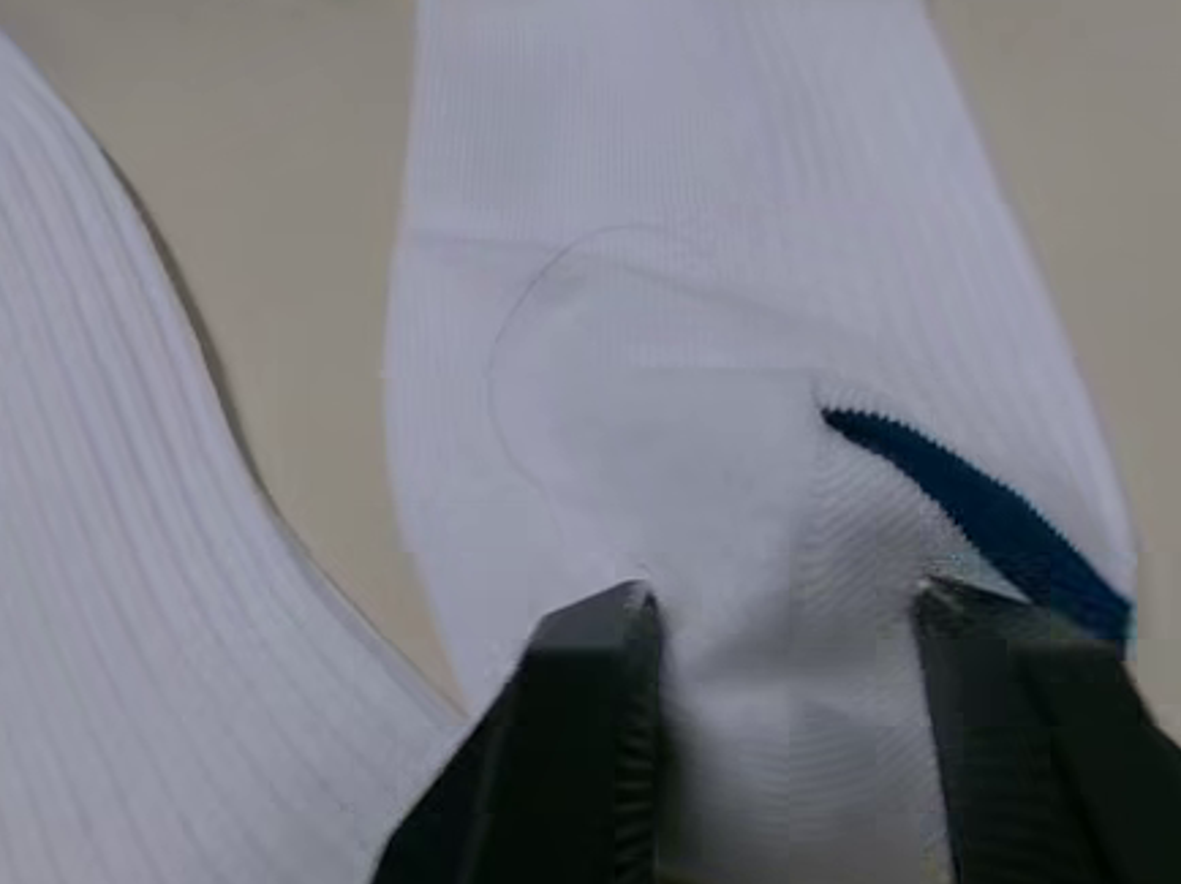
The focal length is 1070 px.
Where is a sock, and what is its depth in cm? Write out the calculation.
Location: (730, 352)
Endpoints: (387, 389), (1072, 369)
Size in pixels = √((1072 − 387)² + (389 − 369)²) = 685 px
Actual size ≈ 8.1 cm
Distance from the camera = focal length × actual size / size in pixels = 1070 × 8.1 / 685 = 12.7 cm
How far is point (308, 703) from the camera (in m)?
0.102
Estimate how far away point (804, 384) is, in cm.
10.6
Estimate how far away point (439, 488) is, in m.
0.115
